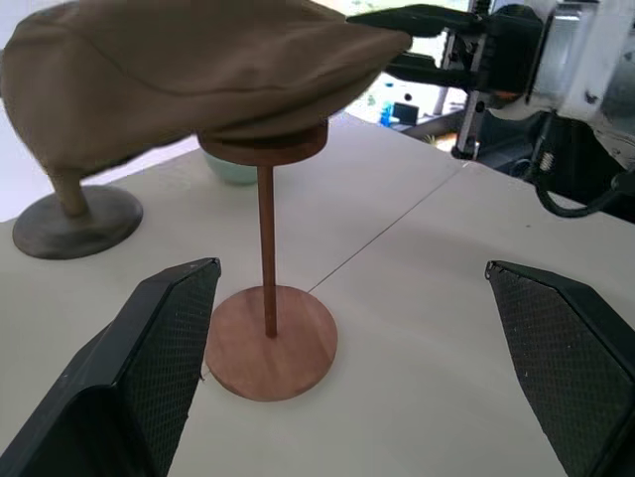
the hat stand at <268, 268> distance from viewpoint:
32.4 centimetres
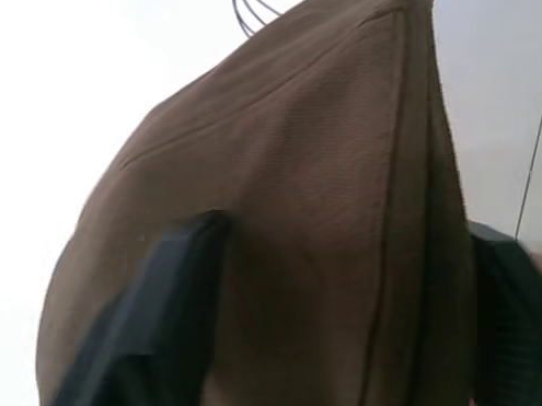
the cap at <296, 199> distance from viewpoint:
8.9 centimetres
